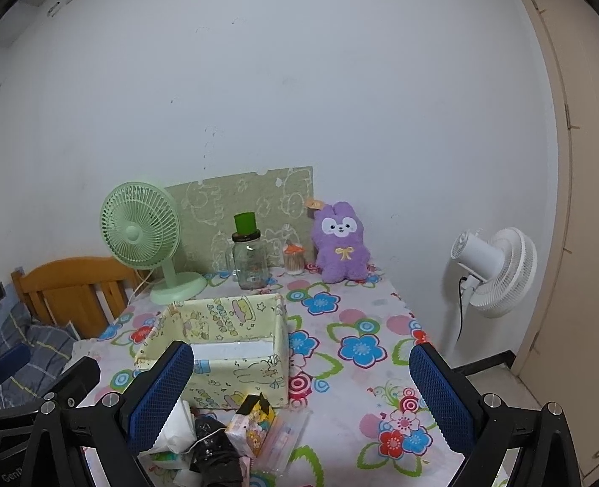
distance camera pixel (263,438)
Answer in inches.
9.1

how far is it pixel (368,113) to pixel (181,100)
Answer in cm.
53.3

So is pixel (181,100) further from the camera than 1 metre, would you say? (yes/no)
no

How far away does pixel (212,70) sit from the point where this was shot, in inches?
23.5

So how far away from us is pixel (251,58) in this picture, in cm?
59.4

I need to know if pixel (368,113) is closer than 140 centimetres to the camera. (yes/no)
yes

